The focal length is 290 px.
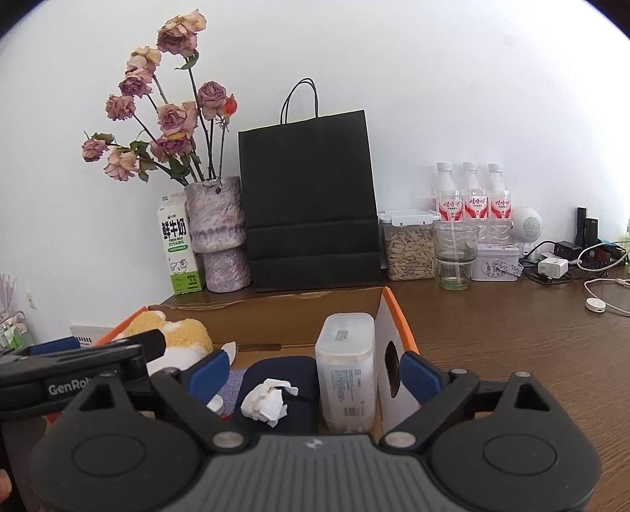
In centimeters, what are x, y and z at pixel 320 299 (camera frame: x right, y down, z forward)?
(0.6, 1.7, 33.8)

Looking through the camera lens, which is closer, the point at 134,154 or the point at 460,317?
the point at 460,317

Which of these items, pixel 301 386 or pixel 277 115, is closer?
pixel 301 386

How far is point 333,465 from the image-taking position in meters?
0.048

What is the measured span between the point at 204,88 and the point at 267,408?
1.689 ft

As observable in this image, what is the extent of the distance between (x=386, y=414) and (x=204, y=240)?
48.4 centimetres

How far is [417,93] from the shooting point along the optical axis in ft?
1.652

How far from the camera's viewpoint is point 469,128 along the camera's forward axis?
508mm

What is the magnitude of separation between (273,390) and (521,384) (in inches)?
6.05

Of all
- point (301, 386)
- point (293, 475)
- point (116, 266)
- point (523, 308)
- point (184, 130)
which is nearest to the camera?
point (293, 475)

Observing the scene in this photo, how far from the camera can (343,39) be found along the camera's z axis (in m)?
0.481

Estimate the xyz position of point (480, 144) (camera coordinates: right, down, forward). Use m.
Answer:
(0.362, -0.307, 0.515)

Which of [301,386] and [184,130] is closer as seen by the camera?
[301,386]

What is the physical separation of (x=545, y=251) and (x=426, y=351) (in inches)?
19.84

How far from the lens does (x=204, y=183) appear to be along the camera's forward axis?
0.516m

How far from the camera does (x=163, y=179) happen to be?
2.151ft

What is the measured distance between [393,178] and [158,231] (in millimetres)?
610

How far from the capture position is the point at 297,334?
0.357 metres

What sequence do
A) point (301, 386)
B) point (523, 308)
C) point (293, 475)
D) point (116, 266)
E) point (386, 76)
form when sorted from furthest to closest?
point (116, 266) → point (386, 76) → point (523, 308) → point (301, 386) → point (293, 475)

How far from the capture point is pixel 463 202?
20.81 inches

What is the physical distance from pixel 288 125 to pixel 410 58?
1.068 feet

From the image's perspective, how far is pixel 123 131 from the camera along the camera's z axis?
0.620 m

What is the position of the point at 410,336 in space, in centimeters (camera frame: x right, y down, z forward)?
(7.4, 4.0, 22.0)
